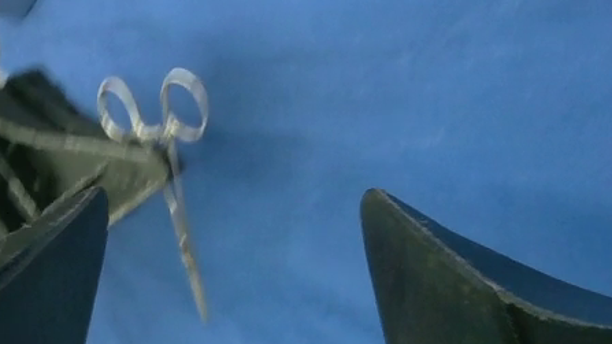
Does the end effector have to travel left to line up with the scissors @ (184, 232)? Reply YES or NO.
YES.

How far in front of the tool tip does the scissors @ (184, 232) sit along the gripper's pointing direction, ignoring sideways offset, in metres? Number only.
0.111

